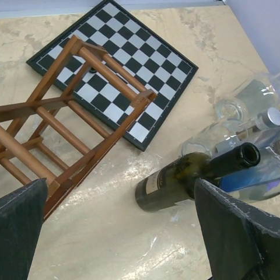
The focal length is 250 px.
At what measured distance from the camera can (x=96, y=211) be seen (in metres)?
0.49

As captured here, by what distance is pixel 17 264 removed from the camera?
10.6cm

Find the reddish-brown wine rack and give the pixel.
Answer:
[28,151]

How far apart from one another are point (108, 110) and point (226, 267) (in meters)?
0.48

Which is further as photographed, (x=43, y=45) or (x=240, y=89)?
(x=240, y=89)

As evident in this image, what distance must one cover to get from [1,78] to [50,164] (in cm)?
21.0

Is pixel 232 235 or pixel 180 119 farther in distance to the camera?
pixel 180 119

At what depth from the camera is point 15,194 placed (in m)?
0.11

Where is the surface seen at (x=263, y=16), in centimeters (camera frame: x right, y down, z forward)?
(41.1, -41.4, 84.2)

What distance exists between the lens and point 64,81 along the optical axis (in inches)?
21.25

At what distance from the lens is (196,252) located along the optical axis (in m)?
0.53

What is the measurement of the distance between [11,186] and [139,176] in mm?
254

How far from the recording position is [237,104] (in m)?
0.71

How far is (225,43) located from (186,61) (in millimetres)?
217

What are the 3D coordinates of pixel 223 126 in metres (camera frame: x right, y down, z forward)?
(0.161, -0.026, 0.485)

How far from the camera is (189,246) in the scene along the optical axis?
531mm

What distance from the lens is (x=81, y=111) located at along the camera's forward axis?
1.483 feet

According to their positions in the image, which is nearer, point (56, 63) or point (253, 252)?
point (253, 252)
